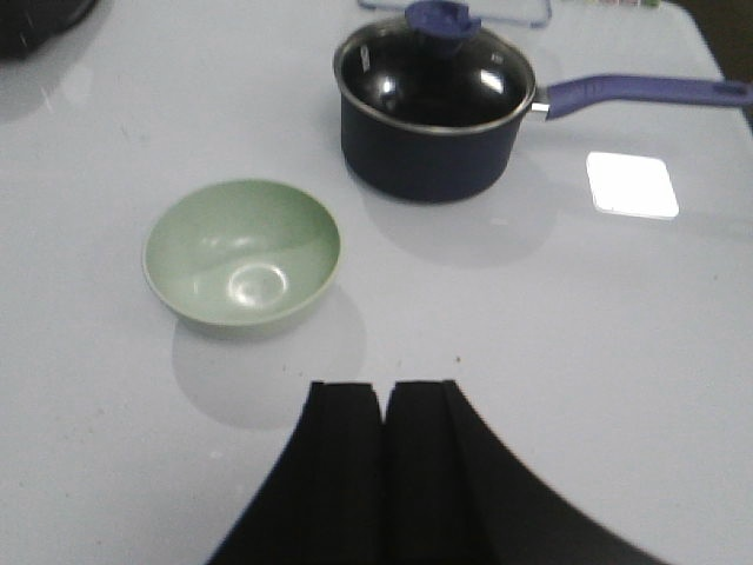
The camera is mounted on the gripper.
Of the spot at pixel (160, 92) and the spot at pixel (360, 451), the spot at pixel (360, 451) is higher.
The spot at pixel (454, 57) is 10 centimeters above the table.
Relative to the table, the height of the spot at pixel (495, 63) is 10 centimeters.
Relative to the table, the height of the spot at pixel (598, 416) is 0 centimeters.
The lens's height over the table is 36 centimeters.
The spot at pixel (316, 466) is 28 centimeters above the table.
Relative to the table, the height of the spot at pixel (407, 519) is 28 centimeters.
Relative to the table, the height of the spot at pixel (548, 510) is 28 centimeters.
